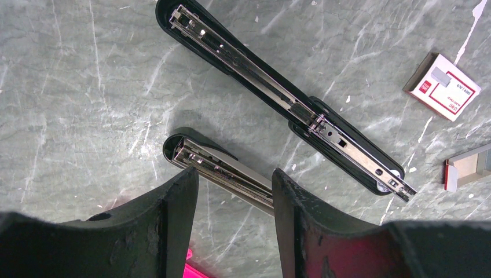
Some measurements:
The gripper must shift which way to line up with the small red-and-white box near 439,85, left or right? right
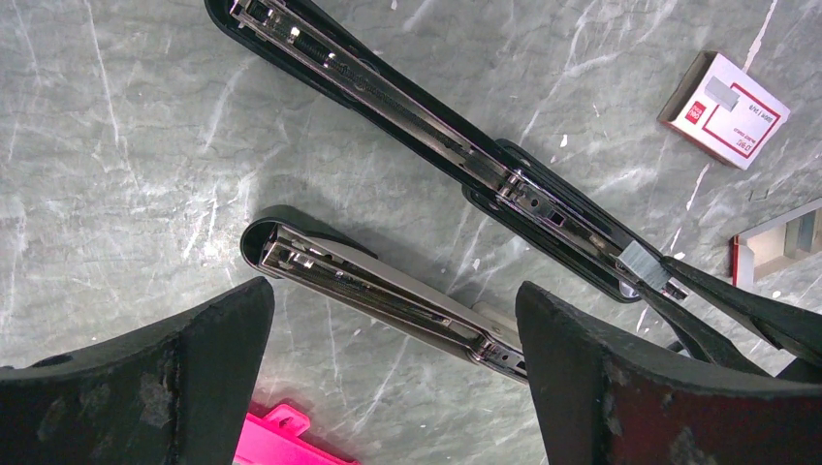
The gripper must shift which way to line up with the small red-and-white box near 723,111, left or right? right
